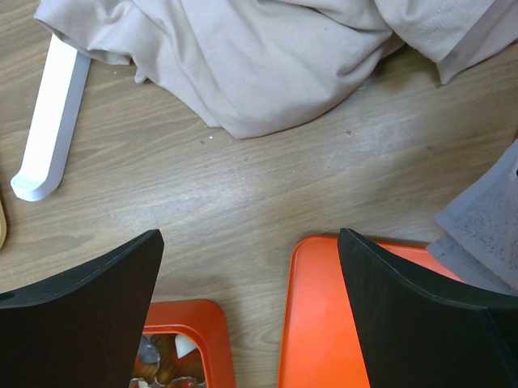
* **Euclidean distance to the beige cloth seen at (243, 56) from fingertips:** 15.9 cm
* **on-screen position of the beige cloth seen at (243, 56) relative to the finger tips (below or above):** above
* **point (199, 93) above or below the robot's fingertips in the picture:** above
